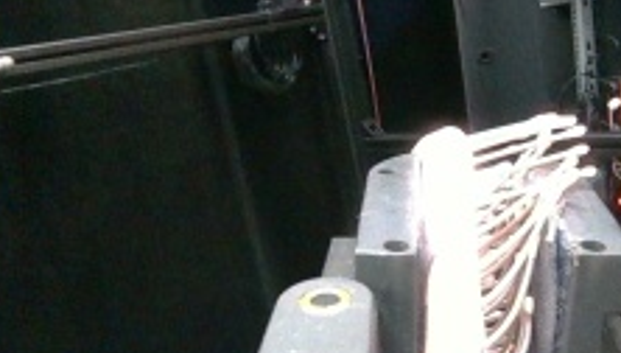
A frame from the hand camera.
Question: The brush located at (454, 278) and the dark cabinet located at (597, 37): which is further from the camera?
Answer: dark cabinet

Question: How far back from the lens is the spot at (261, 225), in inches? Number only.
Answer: 53.6

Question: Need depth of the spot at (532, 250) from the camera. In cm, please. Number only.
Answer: 8.8

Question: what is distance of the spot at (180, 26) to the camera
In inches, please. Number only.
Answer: 44.9

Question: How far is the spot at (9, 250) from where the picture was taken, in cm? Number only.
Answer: 106.3

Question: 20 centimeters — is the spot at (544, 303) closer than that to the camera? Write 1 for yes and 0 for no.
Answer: 1

